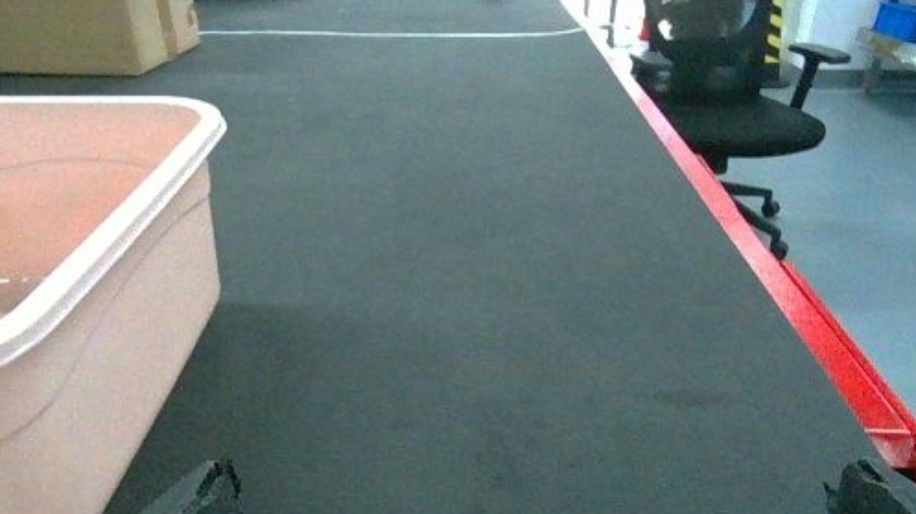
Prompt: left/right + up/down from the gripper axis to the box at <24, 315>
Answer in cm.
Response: Go 16.9 centimeters left and 6.4 centimeters down.

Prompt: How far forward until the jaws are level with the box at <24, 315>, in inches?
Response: 5.9 inches from the fingertips.

